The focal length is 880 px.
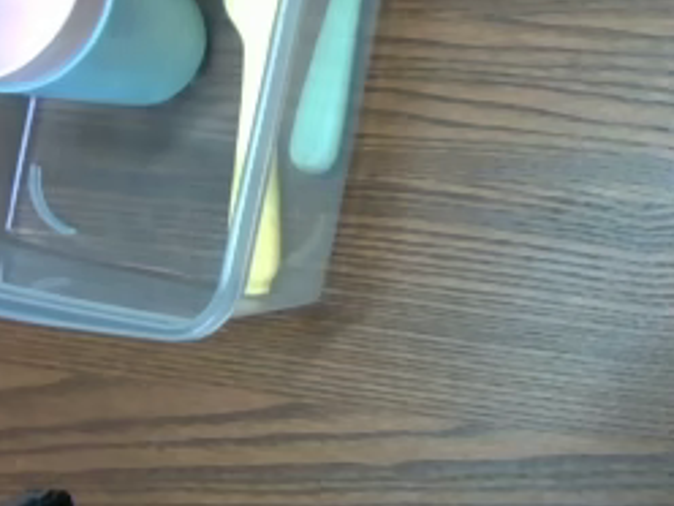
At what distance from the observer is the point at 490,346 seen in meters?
0.343

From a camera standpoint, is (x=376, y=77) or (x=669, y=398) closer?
(x=669, y=398)

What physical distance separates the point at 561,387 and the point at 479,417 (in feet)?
0.113

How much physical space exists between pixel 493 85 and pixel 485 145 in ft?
0.081

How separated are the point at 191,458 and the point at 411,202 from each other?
0.470 feet

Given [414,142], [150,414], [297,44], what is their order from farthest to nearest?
[150,414] > [414,142] > [297,44]

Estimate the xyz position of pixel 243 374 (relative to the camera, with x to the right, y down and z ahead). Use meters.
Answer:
(-0.037, 0.050, 0.384)

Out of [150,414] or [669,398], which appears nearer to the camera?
[669,398]

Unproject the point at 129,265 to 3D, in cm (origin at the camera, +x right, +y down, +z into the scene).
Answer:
(-8.9, 0.5, 40.9)

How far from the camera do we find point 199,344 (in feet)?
1.287

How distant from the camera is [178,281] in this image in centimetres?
39.8

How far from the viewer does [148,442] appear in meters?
0.399

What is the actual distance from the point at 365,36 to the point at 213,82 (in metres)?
0.076

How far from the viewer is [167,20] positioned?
1.189 ft

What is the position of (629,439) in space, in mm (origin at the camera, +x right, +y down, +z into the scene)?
(110, 70, 321)

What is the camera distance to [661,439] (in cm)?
31.6

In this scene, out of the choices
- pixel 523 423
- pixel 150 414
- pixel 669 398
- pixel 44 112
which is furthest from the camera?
pixel 44 112

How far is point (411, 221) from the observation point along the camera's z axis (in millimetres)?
359

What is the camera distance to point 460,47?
35.6cm

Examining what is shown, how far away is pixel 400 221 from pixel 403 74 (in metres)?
0.061

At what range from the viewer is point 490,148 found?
1.143 feet

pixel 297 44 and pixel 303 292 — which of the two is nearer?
pixel 297 44

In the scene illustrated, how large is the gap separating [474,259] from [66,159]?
19.6 centimetres
